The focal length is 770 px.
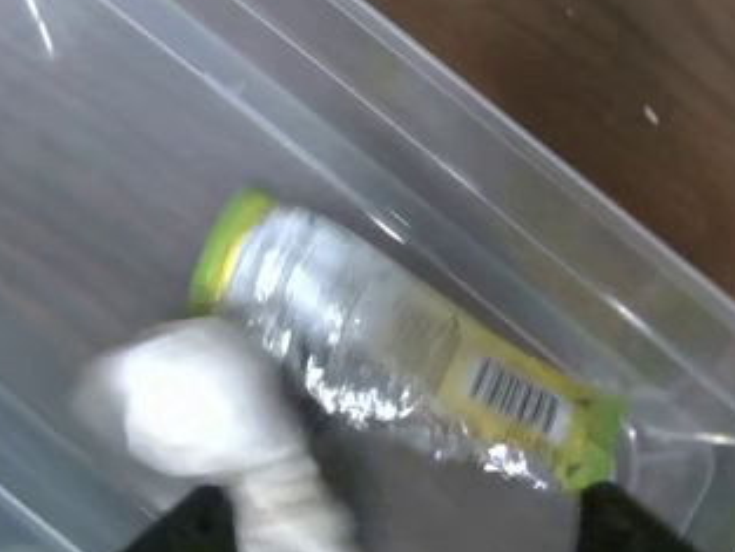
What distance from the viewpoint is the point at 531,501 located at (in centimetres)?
24.8

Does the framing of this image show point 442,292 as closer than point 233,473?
No

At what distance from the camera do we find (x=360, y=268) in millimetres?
229

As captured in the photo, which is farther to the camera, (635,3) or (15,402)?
(635,3)

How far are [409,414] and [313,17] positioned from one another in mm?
145

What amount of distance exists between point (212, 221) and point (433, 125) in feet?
0.273

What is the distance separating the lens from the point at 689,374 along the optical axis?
0.646 ft

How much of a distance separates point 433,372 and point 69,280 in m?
0.120

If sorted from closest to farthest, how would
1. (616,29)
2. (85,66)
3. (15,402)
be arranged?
(15,402) < (85,66) < (616,29)

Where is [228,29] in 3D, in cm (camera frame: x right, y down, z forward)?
(-4.8, -8.6, 26.6)

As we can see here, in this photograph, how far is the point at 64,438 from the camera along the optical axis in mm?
238

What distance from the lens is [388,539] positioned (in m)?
0.242

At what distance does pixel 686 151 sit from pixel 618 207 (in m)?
0.037

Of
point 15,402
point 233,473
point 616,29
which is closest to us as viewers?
point 233,473

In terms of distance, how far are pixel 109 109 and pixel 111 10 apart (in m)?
0.036

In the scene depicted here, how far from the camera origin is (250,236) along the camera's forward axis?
0.738 feet

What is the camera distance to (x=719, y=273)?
0.269 metres

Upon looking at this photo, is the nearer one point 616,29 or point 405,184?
point 405,184

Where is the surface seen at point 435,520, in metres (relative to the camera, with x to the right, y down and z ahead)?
(0.022, 0.078, 0.244)

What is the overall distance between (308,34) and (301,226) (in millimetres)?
80

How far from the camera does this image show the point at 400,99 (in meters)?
0.268

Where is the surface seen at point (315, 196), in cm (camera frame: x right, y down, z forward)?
(-1.7, -2.7, 25.9)

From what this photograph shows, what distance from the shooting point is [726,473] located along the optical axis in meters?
0.253
